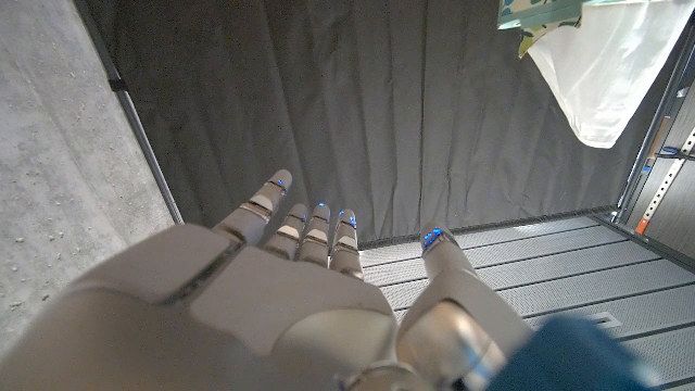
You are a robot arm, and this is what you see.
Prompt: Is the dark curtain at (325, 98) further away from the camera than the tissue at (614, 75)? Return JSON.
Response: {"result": true}

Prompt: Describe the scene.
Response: A grey robotic hand with blue lights at its fingertips reaches out in front of a dark curtain. A white sheet of tissue-like material hangs from a patterned green and white item at the upper right. There is a grey concrete surface on the left and a grey, slatted, perforated surface on the lower right.

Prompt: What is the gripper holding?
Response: The robotic hand isn't holding anything.

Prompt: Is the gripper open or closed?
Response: It's open.

